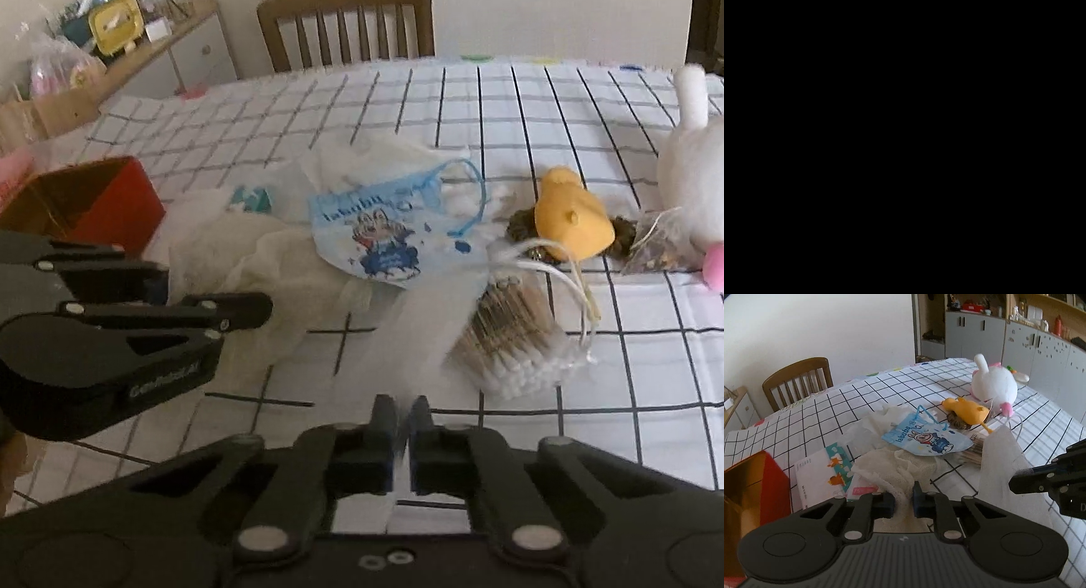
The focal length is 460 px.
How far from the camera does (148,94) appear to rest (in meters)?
0.808

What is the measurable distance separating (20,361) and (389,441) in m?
0.106

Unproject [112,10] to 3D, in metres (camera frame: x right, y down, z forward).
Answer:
(-0.600, -0.654, 0.820)

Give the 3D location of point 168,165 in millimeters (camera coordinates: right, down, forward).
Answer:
(-210, -136, 455)

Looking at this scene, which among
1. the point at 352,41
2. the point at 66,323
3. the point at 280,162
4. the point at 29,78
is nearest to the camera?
the point at 66,323

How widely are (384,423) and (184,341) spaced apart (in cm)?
8.6

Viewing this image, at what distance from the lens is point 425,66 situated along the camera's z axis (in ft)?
1.640

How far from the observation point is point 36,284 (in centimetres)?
14.7

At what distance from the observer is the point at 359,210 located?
11.14 inches

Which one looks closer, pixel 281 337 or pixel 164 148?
pixel 281 337

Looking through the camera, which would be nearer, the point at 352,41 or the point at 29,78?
the point at 29,78

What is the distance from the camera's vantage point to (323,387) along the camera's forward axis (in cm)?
24.1

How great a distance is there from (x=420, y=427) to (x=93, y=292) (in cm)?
16.6

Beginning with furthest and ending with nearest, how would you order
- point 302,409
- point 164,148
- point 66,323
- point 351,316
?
point 164,148 → point 351,316 → point 302,409 → point 66,323

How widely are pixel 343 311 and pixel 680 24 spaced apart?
130.1 cm

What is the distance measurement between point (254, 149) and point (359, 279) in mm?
250

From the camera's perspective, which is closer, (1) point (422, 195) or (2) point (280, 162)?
(1) point (422, 195)

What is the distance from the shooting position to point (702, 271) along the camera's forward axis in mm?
227

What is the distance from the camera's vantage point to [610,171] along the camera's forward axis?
316 mm

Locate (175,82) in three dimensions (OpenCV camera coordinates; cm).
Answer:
(-42.1, -46.5, 89.7)

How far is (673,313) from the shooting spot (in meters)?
0.222

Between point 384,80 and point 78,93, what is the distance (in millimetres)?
544

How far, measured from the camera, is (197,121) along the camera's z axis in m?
0.517
